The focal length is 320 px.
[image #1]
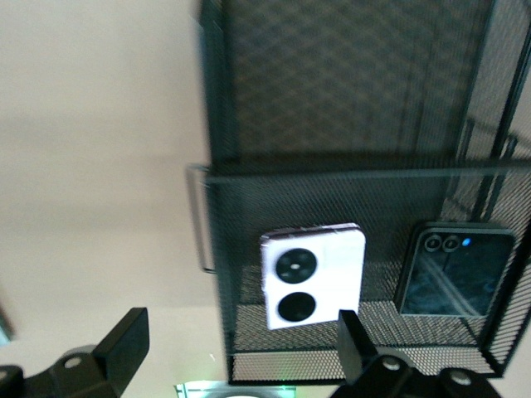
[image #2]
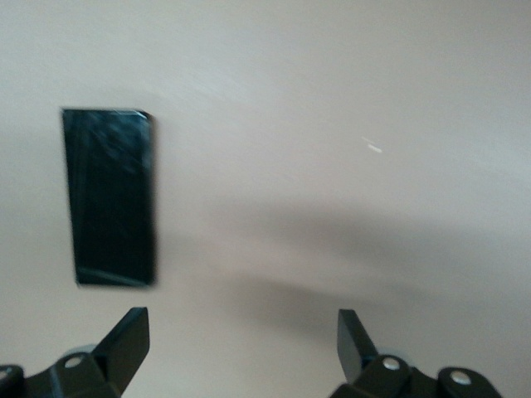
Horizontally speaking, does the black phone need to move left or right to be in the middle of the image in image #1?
left
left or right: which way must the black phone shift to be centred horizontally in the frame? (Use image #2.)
right
